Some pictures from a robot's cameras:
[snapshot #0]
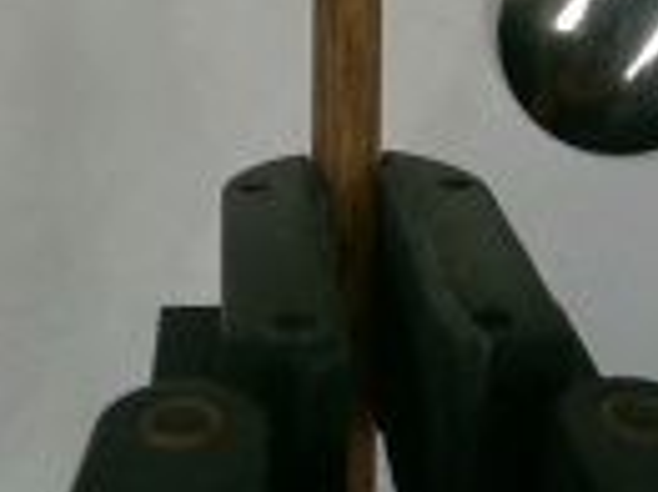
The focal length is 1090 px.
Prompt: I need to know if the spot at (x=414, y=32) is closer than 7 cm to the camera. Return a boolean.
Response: False

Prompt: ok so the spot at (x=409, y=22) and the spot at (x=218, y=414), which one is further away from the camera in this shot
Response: I'd go with the spot at (x=409, y=22).

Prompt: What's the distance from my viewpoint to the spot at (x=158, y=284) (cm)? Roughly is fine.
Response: I'd say 15 cm.

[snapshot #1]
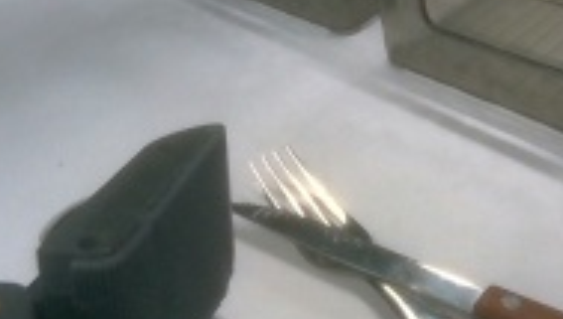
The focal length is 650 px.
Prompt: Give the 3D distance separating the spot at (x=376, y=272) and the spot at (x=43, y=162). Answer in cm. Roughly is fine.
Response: Close to 18 cm.

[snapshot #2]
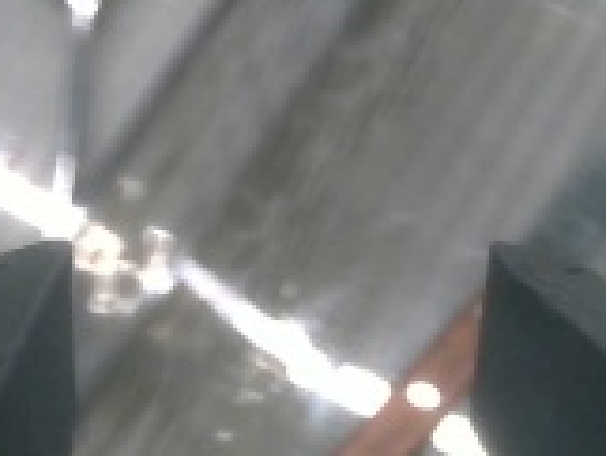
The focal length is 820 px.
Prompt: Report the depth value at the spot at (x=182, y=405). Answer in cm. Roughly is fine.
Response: Estimated at 21 cm.

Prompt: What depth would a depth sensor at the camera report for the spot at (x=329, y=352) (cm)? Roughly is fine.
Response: About 22 cm from the camera.

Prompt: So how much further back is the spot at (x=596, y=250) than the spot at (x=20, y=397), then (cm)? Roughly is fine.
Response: Around 16 cm deeper.

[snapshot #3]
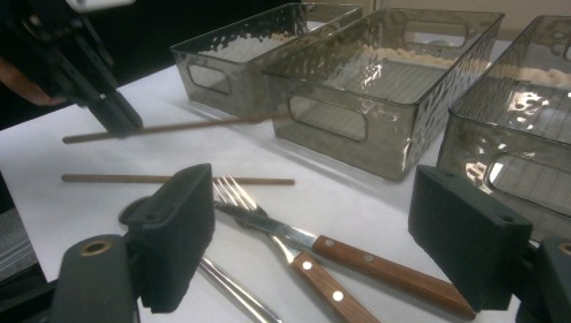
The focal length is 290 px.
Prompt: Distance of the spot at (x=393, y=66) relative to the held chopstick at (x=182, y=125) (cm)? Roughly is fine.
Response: Roughly 32 cm.

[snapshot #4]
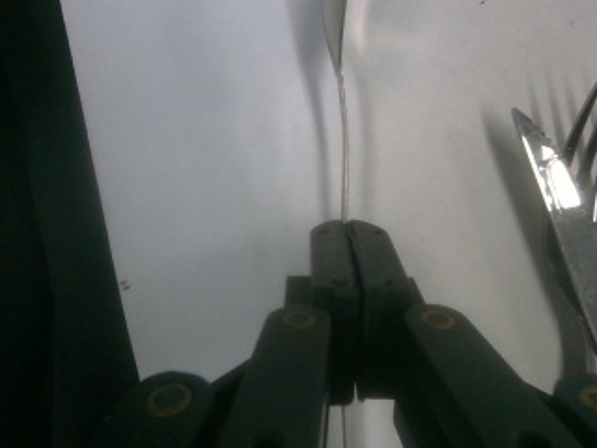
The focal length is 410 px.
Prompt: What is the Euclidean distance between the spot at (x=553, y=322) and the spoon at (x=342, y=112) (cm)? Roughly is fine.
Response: It comes to 9 cm.

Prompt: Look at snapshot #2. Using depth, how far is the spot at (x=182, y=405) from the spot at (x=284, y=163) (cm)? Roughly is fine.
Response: Best guess: 8 cm.

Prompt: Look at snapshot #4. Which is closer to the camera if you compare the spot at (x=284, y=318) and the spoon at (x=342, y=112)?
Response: The spot at (x=284, y=318) is the nearer one.

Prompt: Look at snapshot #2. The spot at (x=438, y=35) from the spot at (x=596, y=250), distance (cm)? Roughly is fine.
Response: The distance is about 8 cm.

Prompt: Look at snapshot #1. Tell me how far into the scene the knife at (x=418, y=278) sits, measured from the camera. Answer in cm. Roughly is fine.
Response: It's 21 cm away.

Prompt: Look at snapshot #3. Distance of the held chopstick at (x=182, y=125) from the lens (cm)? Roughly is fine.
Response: Estimated at 38 cm.

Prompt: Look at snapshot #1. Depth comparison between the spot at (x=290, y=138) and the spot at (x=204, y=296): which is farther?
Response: That's the spot at (x=290, y=138).

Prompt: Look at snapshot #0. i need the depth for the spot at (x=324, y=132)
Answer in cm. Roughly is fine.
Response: It's roughly 9 cm from the lens.

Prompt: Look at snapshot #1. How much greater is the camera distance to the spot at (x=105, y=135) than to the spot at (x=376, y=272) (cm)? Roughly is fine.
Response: About 11 cm.

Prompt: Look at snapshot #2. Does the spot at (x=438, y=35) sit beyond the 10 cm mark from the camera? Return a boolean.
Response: True

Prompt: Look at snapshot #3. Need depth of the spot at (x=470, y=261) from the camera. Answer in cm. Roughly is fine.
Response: It's 7 cm away.

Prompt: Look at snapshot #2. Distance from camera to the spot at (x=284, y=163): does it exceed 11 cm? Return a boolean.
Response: True

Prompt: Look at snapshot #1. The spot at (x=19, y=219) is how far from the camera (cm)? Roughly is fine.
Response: I'd estimate 30 cm.

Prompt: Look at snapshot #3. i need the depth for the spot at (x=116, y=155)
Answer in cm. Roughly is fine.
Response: 34 cm.

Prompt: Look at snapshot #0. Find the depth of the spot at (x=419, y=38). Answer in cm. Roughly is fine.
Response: Estimated at 15 cm.

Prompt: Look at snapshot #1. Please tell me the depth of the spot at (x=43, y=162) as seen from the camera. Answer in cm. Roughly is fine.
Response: It's roughly 33 cm from the lens.

